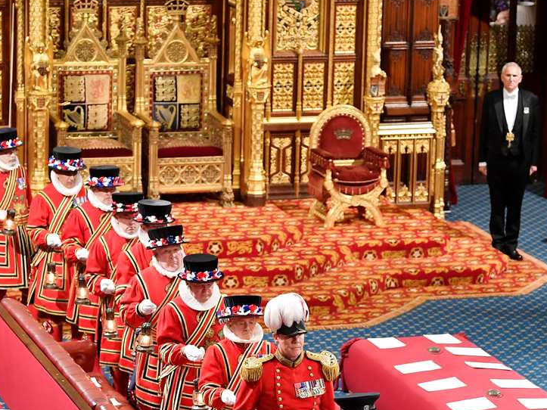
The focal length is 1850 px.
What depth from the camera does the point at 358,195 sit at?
15.8 m

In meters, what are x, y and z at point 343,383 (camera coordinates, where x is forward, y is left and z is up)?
(12.17, -0.46, -1.18)

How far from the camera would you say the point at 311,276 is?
576 inches

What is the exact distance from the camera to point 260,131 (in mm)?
16414

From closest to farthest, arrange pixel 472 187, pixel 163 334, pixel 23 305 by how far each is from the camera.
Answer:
1. pixel 163 334
2. pixel 23 305
3. pixel 472 187

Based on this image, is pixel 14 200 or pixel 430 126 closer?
pixel 14 200

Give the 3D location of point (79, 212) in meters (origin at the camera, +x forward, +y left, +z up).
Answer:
(12.23, 1.28, -0.05)

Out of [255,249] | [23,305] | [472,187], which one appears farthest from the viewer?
[472,187]

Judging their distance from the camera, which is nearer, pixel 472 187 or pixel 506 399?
pixel 506 399

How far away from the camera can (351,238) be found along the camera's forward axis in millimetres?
15313

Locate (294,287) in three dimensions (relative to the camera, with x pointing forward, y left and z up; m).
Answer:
(14.36, -0.16, -0.64)

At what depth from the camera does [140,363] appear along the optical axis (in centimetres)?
1057

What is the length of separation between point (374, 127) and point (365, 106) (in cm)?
25

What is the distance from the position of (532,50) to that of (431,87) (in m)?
2.04

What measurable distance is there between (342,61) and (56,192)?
16.3 ft

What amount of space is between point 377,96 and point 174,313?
7.00 meters

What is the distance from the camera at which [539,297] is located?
14.8m

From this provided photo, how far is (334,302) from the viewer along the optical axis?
14146mm

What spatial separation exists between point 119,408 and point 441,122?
24.6 ft

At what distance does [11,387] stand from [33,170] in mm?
4489

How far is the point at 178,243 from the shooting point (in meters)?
10.6

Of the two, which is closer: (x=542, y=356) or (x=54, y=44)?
(x=542, y=356)

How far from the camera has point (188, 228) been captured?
15281 millimetres
